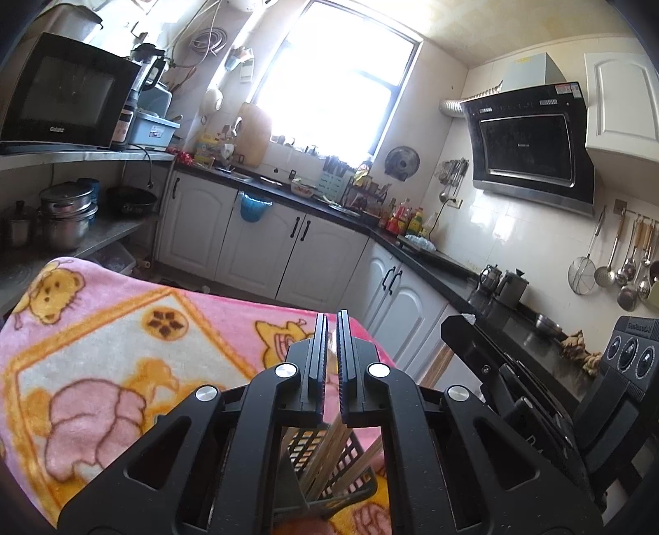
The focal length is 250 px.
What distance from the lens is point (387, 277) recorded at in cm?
121.0

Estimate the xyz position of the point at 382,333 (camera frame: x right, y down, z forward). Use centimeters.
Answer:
(24.6, 32.0, 110.8)

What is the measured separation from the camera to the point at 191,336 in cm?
37.9

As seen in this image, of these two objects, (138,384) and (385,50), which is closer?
(138,384)

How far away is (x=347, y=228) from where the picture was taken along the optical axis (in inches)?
58.80

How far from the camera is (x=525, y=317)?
0.879 m

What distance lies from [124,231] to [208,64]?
1232 mm

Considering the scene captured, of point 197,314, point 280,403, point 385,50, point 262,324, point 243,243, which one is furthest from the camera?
point 385,50

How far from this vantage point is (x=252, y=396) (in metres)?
0.062

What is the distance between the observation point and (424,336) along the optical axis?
0.844 metres

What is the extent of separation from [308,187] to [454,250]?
1.087m

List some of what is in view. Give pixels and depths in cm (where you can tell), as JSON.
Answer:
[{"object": "pink cartoon blanket", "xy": [102, 349]}, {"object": "black counter", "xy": [431, 255], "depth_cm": 111.5}, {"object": "microwave", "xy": [66, 98]}, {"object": "black slotted utensil basket", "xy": [354, 485]}]

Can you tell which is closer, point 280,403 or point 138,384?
point 280,403

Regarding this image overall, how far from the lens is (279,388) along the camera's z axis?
0.068 metres

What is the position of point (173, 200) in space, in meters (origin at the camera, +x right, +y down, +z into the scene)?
(-0.900, -0.360, 1.247)

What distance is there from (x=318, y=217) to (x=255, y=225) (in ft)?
1.189

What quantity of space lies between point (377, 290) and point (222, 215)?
944mm

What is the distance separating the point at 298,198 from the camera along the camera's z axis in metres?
1.562
